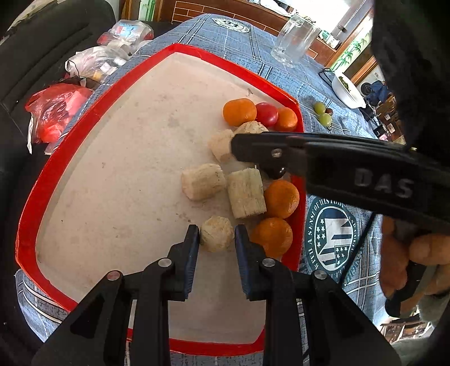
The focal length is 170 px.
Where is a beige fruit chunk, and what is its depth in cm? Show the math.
Position in the image: (200, 182)
Opposite edges: (182, 187), (223, 175)
Apparent span = sqrt((223 - 182)**2 + (187 - 175)**2) = 43 px
Physical span ~ 3.3 cm
Depth = focal length * physical span / apparent span = 170 * 3.3 / 43 = 13.0 cm
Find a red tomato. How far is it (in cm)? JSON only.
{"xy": [266, 112], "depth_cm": 17.6}
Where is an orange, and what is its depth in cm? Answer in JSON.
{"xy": [238, 112], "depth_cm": 16.1}
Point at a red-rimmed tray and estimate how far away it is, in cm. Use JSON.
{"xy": [236, 70], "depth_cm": 20.2}
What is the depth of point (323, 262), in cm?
15.9
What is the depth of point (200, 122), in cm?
17.1
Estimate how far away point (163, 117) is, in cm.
15.8
